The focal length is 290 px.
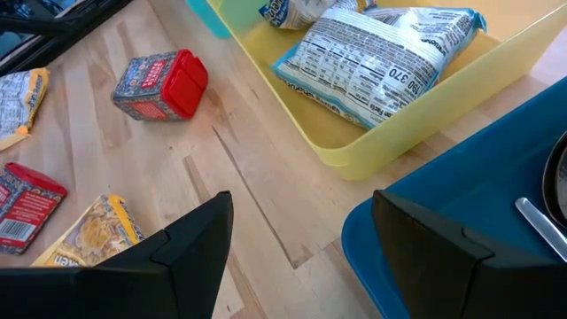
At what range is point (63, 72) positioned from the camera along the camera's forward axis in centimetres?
49.1

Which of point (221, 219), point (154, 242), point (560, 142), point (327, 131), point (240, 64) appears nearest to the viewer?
point (154, 242)

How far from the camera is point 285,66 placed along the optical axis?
0.253 m

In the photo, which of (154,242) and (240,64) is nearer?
(154,242)

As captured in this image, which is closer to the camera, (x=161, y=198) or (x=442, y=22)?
(x=442, y=22)

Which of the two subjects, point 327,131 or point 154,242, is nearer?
point 154,242

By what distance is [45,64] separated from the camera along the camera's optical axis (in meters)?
0.526

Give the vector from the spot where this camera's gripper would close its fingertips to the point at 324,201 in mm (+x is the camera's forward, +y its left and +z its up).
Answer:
(109, -22, -15)

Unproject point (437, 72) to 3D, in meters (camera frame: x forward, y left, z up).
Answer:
(0.190, -0.104, 0.057)

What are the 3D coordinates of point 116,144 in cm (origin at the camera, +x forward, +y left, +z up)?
(34.2, 19.7, 1.5)

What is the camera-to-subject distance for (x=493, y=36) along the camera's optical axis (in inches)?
8.93

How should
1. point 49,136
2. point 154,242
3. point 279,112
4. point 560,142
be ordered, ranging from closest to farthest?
point 154,242
point 560,142
point 279,112
point 49,136

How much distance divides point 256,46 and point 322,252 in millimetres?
240

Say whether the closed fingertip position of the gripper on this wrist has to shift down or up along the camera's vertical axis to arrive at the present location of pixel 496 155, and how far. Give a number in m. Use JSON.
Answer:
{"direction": "up", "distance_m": 0.020}

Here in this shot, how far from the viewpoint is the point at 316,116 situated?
0.835 feet

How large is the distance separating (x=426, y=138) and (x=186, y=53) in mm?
246

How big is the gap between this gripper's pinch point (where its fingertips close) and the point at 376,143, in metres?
0.078

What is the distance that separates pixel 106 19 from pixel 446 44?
57.5 centimetres

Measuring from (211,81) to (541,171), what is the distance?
0.999ft

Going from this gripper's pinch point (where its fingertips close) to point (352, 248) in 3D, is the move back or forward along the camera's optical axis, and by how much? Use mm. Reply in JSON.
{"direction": "forward", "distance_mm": 30}

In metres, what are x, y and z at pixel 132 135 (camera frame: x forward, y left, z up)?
(0.340, 0.177, 0.027)

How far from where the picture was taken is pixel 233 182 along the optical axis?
0.256m

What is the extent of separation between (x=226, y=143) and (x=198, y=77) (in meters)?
0.091

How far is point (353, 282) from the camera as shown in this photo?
18.6 cm

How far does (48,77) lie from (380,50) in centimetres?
55.2

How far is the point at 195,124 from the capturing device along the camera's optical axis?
0.309 meters

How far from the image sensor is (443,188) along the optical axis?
0.166 meters
